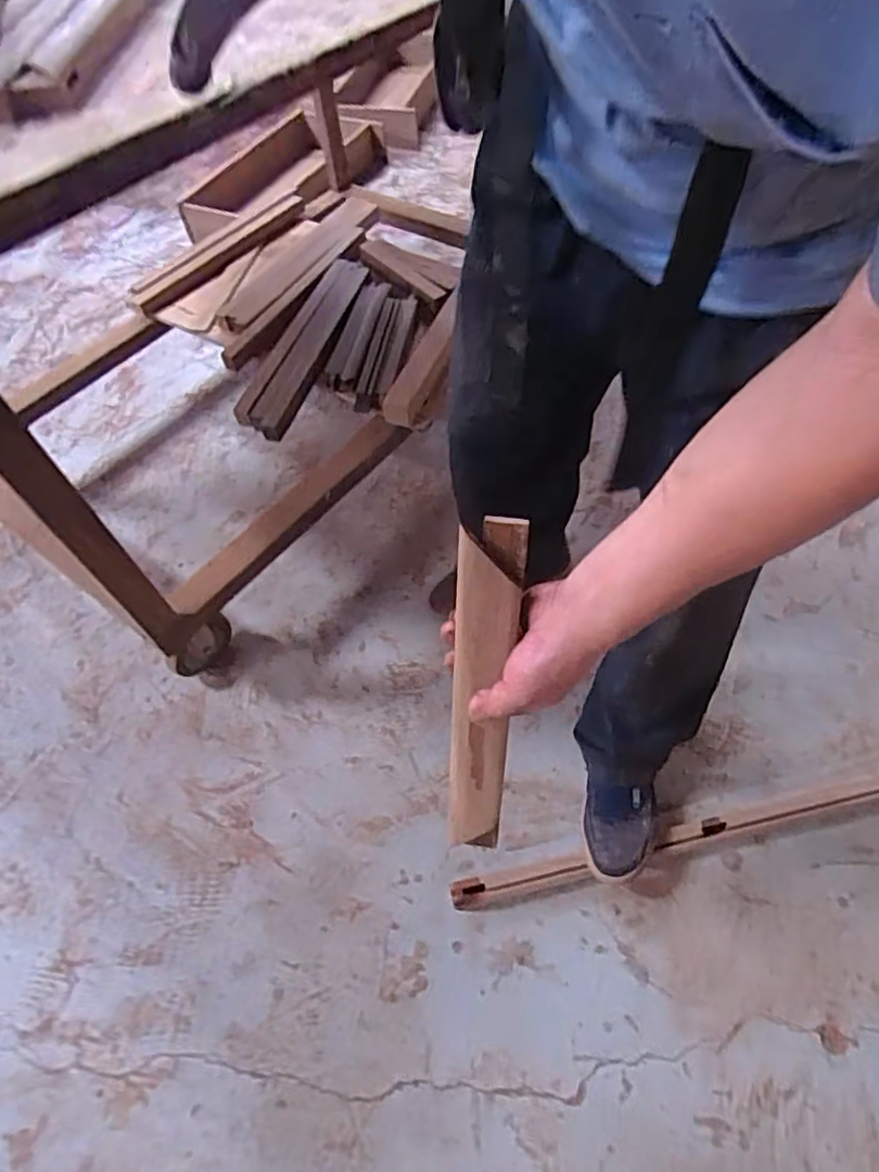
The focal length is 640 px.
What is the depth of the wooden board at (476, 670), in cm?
51.6
